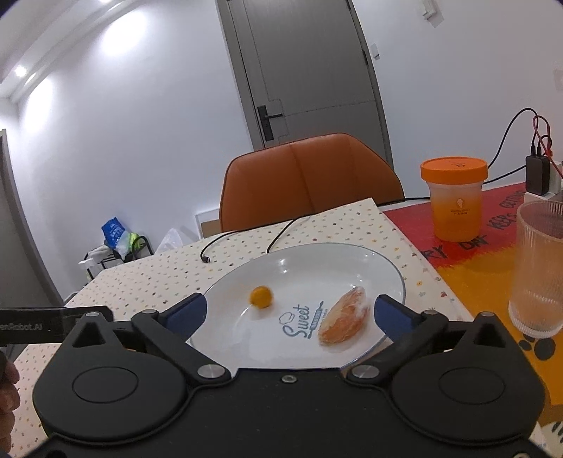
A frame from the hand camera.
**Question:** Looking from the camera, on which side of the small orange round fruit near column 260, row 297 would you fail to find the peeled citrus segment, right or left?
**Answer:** left

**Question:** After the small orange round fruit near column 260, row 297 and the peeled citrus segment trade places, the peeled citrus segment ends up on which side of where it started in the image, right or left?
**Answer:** left

